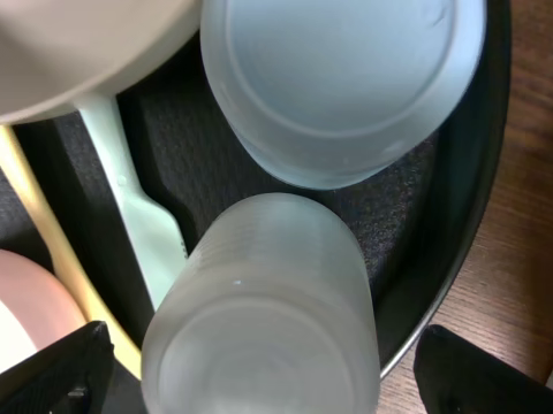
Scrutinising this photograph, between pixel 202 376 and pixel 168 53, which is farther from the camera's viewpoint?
pixel 168 53

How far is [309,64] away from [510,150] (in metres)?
0.124

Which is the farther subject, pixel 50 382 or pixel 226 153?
pixel 226 153

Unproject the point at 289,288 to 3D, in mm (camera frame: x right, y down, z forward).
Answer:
(3, 18, 83)

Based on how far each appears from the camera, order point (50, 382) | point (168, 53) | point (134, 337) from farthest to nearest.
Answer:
point (134, 337) → point (168, 53) → point (50, 382)

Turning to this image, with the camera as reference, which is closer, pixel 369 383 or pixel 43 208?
pixel 369 383

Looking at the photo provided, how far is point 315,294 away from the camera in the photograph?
85mm

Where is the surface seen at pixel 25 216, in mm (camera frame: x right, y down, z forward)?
(-119, 5, 172)

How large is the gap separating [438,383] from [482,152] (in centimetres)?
9.1

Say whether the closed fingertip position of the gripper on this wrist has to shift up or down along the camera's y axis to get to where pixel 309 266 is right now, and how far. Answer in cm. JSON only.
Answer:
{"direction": "up", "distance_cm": 2.0}

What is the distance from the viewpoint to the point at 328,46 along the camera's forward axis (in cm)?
7.2

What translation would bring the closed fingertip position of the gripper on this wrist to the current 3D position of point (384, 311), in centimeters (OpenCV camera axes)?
(5.0, 1.0, 6.7)

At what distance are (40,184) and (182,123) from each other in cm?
7.3

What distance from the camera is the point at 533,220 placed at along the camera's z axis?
0.160 metres

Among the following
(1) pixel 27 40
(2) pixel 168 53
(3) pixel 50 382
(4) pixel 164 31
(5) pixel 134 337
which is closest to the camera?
(3) pixel 50 382

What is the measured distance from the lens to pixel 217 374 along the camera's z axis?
81mm

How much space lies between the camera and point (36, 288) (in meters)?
0.151

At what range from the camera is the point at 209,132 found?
0.162 m

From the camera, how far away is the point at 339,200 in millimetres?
162

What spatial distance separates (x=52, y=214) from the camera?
0.164m

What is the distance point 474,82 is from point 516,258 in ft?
0.254

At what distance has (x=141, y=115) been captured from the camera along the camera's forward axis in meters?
0.163

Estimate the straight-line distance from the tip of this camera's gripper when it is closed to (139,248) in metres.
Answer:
0.093

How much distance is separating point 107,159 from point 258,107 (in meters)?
0.109

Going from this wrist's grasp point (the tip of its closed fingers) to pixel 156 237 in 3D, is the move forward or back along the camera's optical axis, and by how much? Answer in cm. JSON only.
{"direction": "forward", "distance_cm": 7.1}

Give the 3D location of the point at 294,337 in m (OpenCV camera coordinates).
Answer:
(0.004, 0.028, 0.080)

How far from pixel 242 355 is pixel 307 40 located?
2.61 inches
